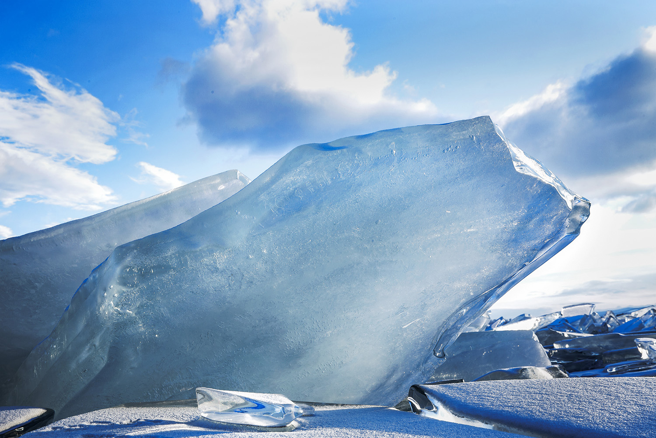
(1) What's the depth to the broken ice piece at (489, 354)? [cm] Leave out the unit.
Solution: 189
